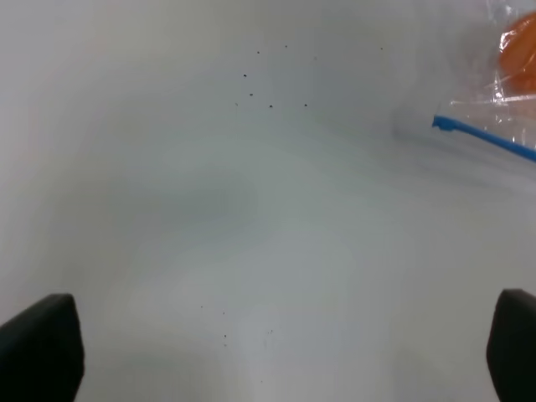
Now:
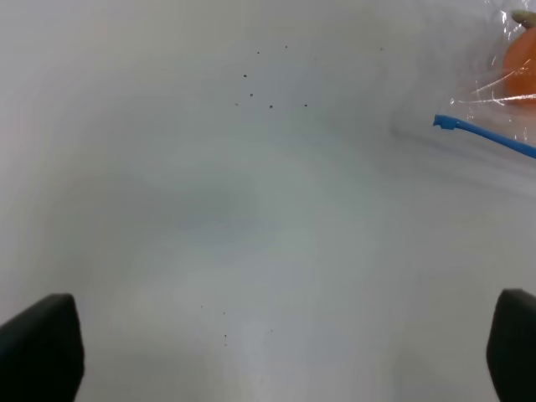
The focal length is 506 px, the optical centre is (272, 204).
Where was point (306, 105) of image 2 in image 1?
[305, 106]
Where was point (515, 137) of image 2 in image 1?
[513, 139]
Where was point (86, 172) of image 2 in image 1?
[86, 171]
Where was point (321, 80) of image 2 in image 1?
[321, 81]
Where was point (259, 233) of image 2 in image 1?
[258, 233]
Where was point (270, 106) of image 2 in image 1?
[270, 106]
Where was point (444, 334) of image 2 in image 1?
[442, 335]
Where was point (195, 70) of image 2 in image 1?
[195, 70]
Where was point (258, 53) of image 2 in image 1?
[258, 52]
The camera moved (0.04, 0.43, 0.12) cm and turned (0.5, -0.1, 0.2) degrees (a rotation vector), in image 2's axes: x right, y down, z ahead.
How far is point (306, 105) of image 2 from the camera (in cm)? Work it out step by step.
Match in image 1: (305, 106)
Lens distortion: small
With the camera's turn undone = (305, 106) rotated by (-0.5, 0.1, -0.2) degrees = (305, 110)
Parallax in y = 110 - 105 = 5 px, too small to triangulate
Estimated depth ≈ 50.7 cm
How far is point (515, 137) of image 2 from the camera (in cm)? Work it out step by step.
Match in image 1: (513, 139)
Lens distortion: small
With the camera's turn undone = (513, 139) rotated by (-0.5, 0.1, -0.2) degrees = (514, 143)
Parallax in y = 143 - 137 = 6 px, too small to triangulate
Estimated depth ≈ 49.6 cm
